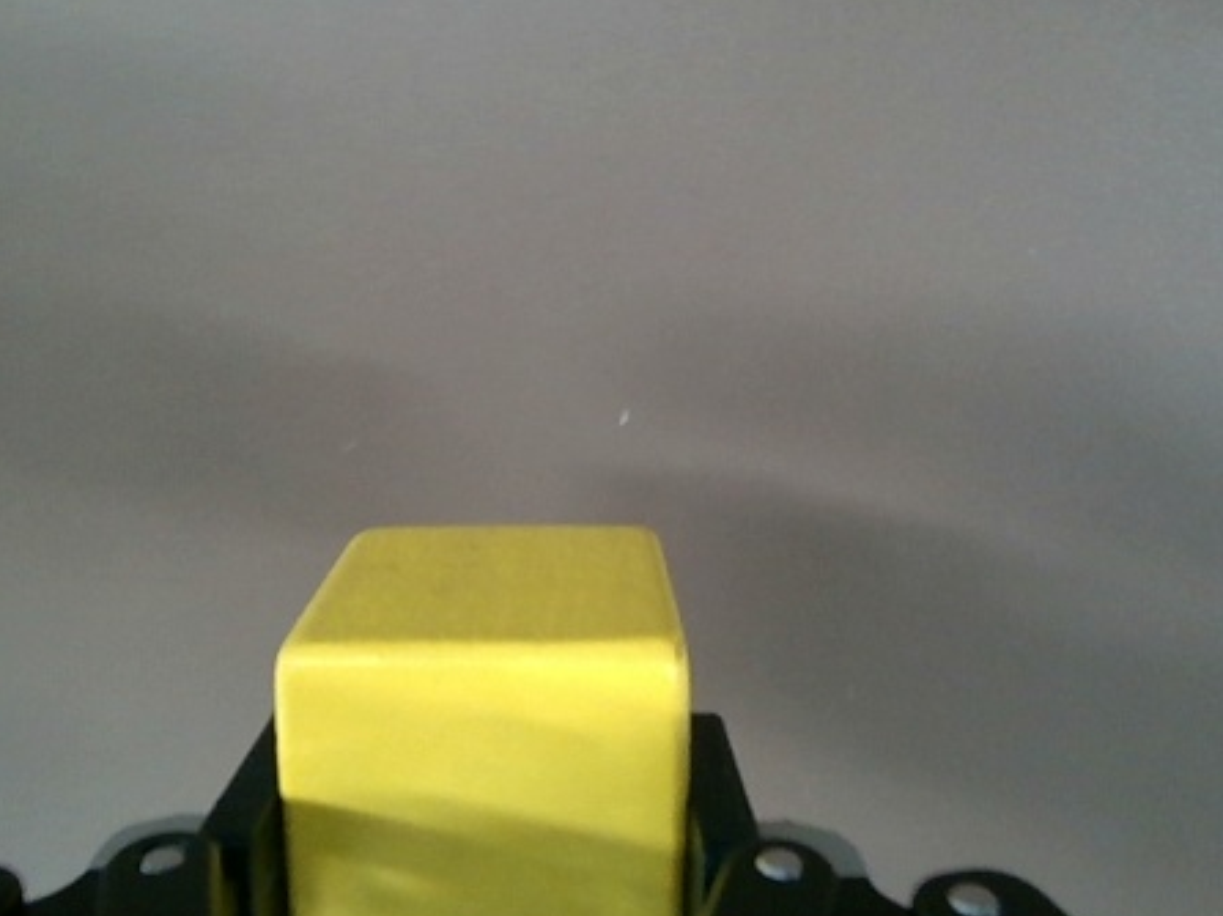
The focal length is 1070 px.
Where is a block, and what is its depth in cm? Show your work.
Location: (486, 804)
Endpoints: (278, 769), (686, 769)
Span in pixels = 686 − 278 = 408 px
Real span ≈ 5.0 cm
Distance from the camera = focal length × real span / span in pixels = 1070 × 5.0 / 408 = 13.1 cm
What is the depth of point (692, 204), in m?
0.277
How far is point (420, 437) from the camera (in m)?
0.304
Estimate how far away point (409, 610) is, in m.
0.141
